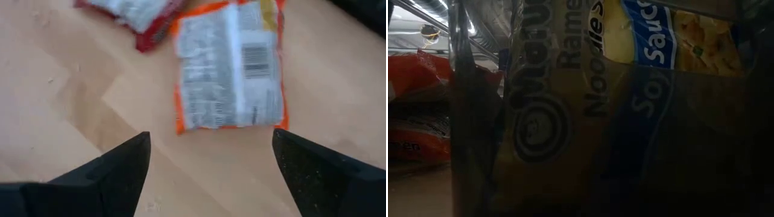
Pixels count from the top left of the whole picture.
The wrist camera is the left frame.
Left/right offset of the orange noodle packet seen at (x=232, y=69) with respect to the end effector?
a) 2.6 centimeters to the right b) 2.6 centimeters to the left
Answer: a
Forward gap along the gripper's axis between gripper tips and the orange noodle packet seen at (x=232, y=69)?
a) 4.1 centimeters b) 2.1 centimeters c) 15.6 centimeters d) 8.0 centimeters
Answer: d
